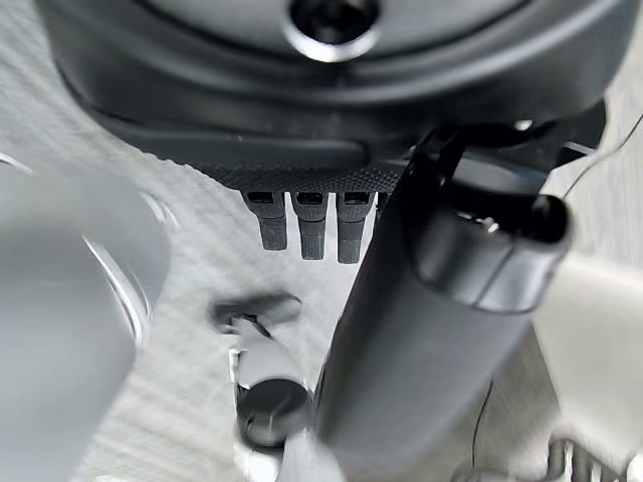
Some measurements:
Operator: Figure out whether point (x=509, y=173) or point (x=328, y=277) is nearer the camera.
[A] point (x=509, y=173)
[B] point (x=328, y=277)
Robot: [A]
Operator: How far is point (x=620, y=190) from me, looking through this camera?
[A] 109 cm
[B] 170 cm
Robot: [A]
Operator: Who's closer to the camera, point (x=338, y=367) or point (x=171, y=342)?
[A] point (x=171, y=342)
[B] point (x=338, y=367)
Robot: [B]
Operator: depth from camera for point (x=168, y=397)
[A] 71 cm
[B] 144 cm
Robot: [A]
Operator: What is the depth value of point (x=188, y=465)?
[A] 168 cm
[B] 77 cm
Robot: [B]
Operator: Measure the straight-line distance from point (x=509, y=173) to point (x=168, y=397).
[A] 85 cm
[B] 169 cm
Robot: [A]
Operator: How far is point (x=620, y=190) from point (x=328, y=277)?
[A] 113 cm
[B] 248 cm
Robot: [A]
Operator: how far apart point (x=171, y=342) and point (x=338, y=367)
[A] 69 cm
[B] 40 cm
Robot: [A]
